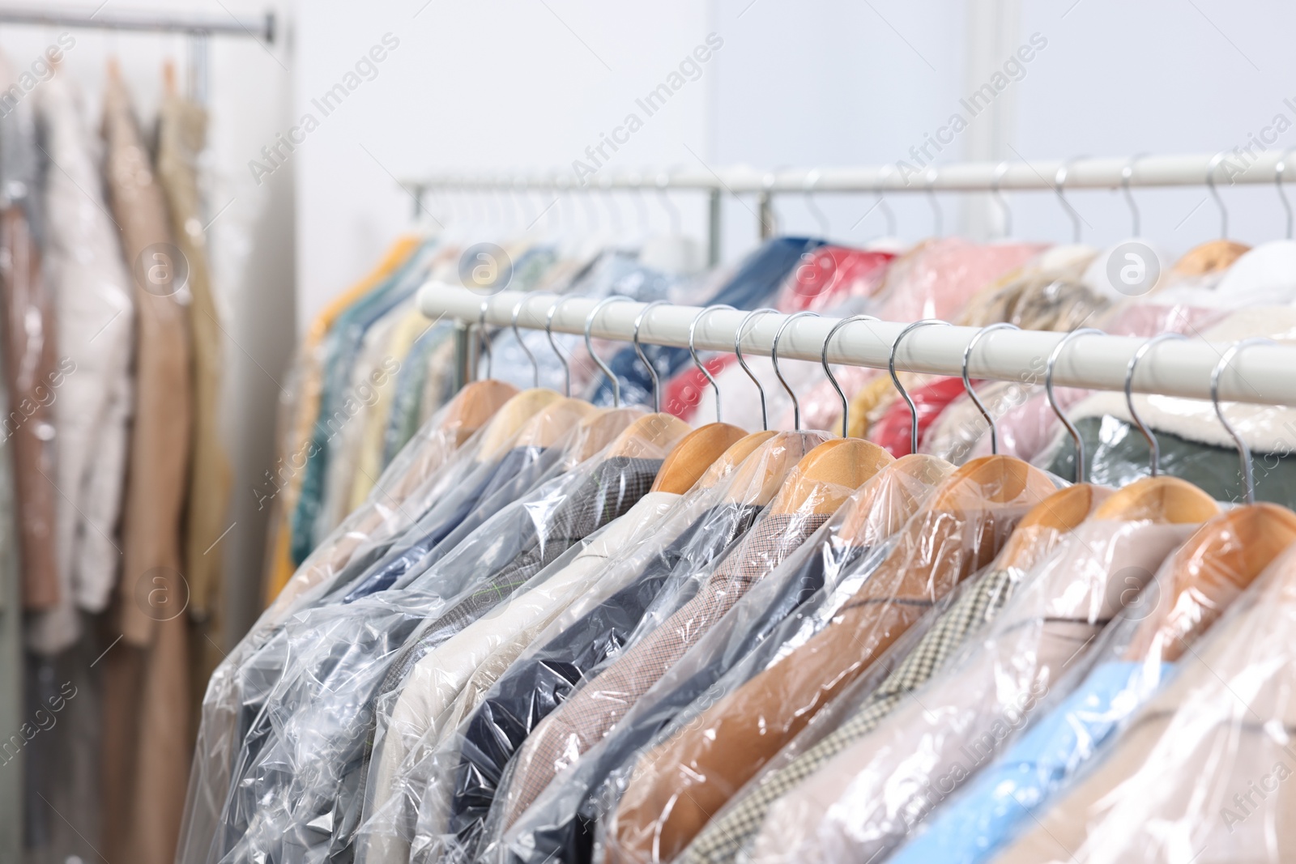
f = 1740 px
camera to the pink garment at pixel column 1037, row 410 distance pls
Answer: About 5.5 ft
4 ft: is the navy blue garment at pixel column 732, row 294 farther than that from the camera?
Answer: Yes
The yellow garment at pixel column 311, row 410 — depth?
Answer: About 8.1 ft
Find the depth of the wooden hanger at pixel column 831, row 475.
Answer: About 4.5 ft
